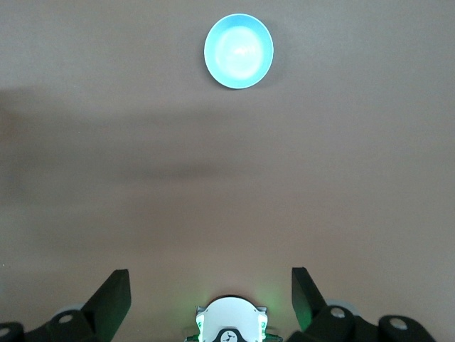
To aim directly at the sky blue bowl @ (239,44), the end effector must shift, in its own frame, up.
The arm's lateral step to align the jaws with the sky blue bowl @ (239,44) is 3.2 centimetres right.
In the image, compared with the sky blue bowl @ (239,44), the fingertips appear lower.
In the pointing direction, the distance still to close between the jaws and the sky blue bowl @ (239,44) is 36.7 centimetres.
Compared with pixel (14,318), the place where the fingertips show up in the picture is higher.
